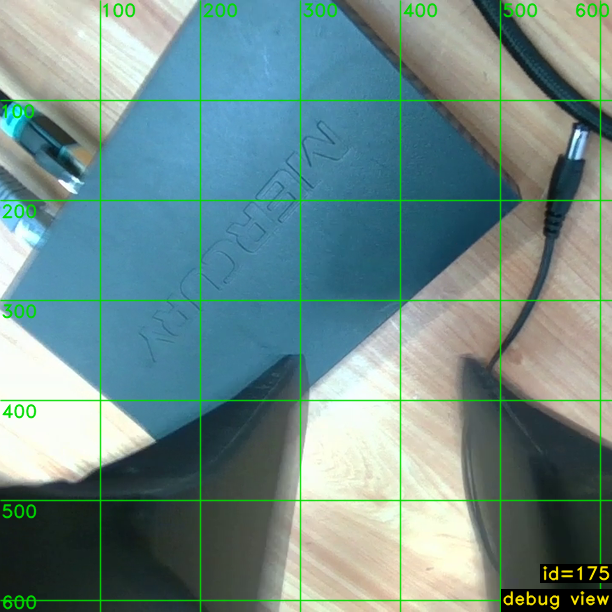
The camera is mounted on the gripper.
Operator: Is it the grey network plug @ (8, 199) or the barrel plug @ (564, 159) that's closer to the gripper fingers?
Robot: The barrel plug.
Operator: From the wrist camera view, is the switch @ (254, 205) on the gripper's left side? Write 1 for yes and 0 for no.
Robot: 1
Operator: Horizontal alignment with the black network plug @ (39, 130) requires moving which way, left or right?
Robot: Left.
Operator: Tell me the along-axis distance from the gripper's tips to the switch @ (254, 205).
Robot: About 0.045m.
